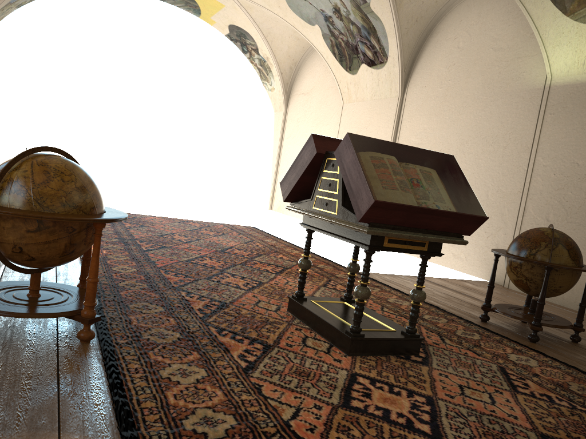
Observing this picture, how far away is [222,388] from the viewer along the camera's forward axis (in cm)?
343

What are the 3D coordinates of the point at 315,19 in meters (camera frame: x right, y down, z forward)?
(0.69, -6.43, 15.52)

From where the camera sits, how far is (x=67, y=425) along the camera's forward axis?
2.73m

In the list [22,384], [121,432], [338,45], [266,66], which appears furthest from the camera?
[266,66]

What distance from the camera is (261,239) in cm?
1132

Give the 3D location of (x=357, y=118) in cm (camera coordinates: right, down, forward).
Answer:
(202, -351, 1593)

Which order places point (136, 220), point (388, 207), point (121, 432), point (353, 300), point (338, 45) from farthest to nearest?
1. point (338, 45)
2. point (136, 220)
3. point (353, 300)
4. point (388, 207)
5. point (121, 432)

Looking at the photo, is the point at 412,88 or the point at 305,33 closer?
the point at 412,88

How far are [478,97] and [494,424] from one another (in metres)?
9.56

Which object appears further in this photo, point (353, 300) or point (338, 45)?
point (338, 45)

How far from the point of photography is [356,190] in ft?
13.9

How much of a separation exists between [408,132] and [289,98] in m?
8.46

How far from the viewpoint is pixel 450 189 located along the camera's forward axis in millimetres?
4594

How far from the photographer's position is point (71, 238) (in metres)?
3.78

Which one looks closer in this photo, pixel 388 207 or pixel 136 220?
pixel 388 207

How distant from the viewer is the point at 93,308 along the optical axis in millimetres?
3899

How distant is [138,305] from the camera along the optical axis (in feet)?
16.4

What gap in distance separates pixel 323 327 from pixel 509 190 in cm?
722

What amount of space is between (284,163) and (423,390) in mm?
17315

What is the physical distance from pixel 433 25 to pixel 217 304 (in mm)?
10814

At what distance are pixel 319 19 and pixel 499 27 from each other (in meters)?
5.95

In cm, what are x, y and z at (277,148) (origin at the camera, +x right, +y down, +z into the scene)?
(-64, -342, 2130)

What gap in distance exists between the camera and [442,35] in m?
12.9
